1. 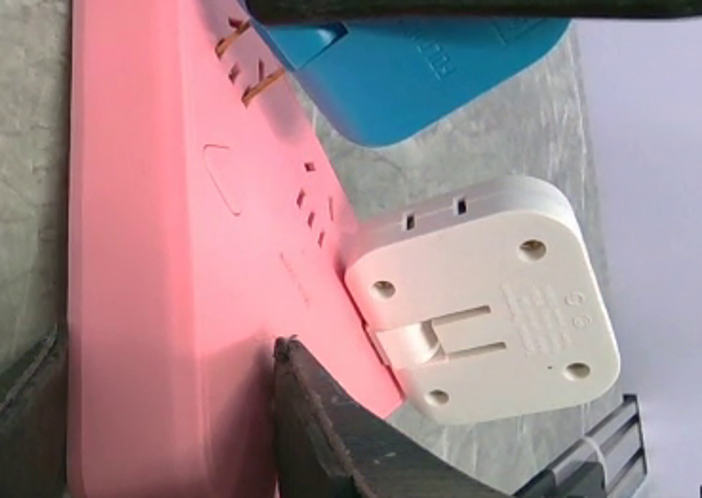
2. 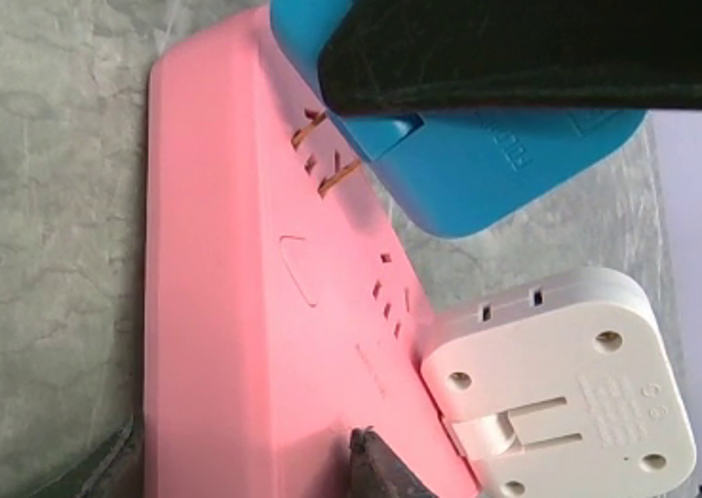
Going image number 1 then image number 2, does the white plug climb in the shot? No
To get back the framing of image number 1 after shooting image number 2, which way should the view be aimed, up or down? Down
